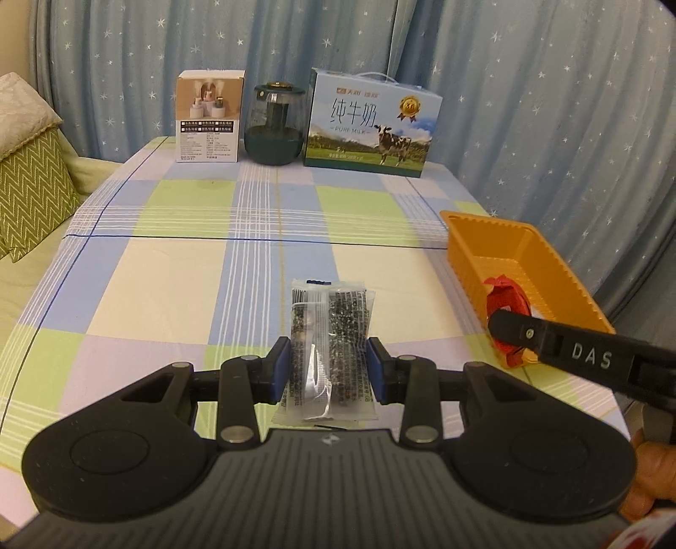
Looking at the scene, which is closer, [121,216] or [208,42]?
[121,216]

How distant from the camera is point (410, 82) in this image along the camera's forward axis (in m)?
0.76

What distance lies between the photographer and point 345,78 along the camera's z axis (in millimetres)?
533

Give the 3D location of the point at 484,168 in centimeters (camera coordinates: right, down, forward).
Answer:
(46.8, -30.1, 84.3)

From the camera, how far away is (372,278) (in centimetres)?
41.1

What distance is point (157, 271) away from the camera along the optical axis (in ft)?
1.16

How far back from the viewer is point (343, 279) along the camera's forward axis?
0.40 meters

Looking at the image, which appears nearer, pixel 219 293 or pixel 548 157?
pixel 219 293

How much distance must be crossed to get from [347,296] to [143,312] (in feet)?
0.85

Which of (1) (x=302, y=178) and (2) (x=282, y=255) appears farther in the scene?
(1) (x=302, y=178)

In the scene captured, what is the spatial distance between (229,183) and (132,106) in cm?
80.0

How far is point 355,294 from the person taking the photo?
6.52 inches

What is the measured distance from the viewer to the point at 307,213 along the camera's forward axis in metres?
0.50

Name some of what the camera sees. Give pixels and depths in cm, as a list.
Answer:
- counter (168, 274): 35.2 cm
- dark packet (327, 338): 15.0 cm

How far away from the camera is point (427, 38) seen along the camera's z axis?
652mm

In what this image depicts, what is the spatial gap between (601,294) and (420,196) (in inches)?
40.55

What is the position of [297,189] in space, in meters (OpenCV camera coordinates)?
(-0.059, -0.141, 0.553)

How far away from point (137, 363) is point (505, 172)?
39.37 inches
